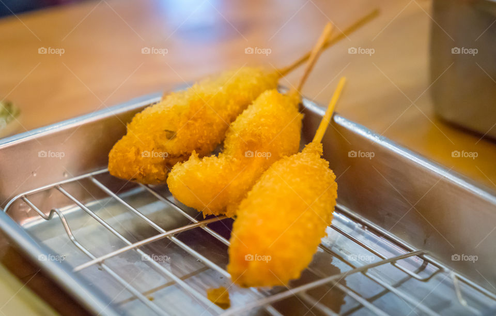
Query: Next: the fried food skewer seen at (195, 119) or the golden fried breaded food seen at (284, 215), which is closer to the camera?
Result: The golden fried breaded food
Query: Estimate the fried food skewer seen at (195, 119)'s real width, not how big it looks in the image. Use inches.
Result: 1.4 in
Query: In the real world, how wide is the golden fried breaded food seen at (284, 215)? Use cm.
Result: 3.6 cm
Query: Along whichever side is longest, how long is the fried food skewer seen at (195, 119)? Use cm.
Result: 16.3 cm
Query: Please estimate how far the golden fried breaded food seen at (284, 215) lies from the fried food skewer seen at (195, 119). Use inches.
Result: 3.7 in
